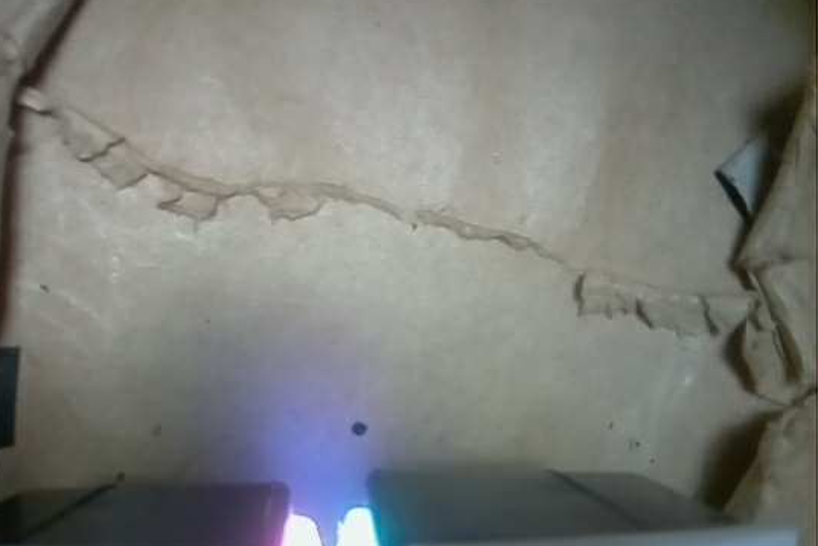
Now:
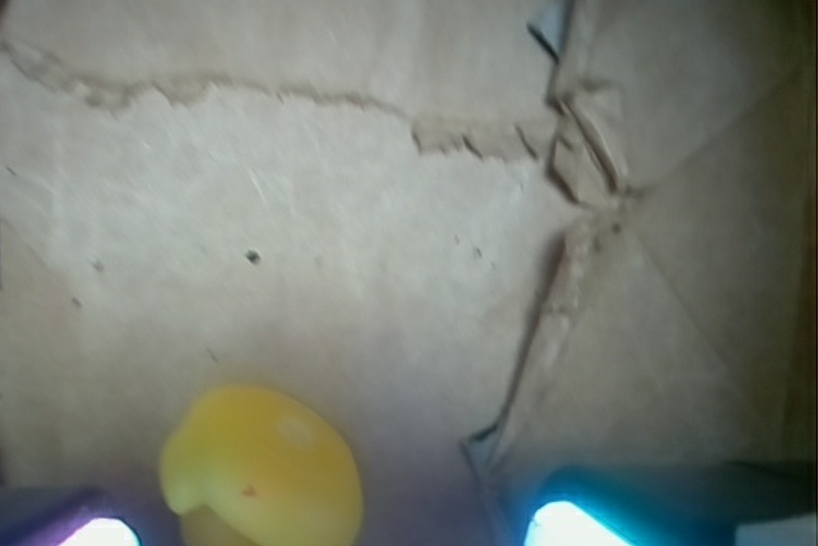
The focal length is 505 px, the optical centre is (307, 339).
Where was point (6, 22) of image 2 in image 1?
[56, 80]
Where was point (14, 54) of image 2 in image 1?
[64, 125]
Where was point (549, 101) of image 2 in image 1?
[733, 266]
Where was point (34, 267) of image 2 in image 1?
[66, 418]
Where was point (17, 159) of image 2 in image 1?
[55, 271]
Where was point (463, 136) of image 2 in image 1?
[637, 301]
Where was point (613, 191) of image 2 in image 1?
[790, 382]
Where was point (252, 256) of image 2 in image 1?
[358, 429]
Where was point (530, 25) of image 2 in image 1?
[720, 170]
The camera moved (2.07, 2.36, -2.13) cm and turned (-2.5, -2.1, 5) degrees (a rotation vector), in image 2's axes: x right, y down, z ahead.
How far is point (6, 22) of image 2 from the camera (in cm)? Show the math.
Match in image 1: (56, 80)
Lens distortion: too large to triangulate
Depth by eye ≈ 8.6 cm
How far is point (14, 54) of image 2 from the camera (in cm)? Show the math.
Match in image 1: (64, 125)
Lens distortion: too large to triangulate
Depth by eye ≈ 8.7 cm
